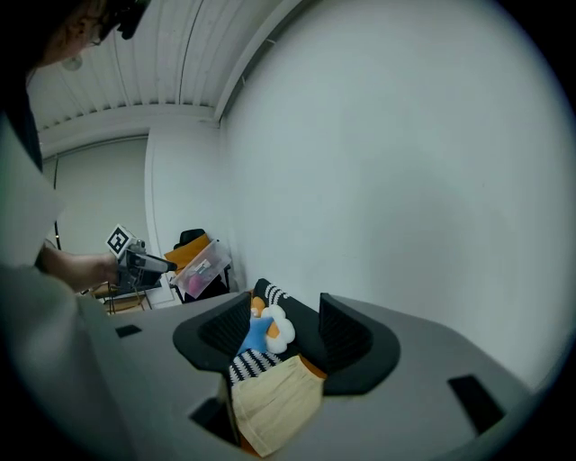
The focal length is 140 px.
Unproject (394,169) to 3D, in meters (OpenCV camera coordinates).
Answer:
(0.337, -0.184, 0.346)

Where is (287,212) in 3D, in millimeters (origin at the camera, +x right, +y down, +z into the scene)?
(-5, -90, 814)

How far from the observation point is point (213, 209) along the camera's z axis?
171.8 centimetres

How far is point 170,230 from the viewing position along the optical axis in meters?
1.41

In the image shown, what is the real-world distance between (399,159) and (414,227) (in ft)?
0.70

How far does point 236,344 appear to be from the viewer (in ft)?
0.23

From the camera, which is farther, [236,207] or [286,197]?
[236,207]

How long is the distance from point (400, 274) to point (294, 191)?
0.62 metres

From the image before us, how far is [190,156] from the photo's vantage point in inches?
59.30

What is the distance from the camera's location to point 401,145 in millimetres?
309

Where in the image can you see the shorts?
(274, 406)

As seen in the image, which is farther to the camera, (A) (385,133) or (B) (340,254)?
(B) (340,254)

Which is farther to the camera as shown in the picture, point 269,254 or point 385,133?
point 269,254

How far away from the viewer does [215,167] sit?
171.5 cm

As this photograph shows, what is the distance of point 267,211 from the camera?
39.26 inches

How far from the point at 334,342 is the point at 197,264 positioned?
1.47 m

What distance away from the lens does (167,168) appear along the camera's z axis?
4.430ft

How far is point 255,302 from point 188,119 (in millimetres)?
2592
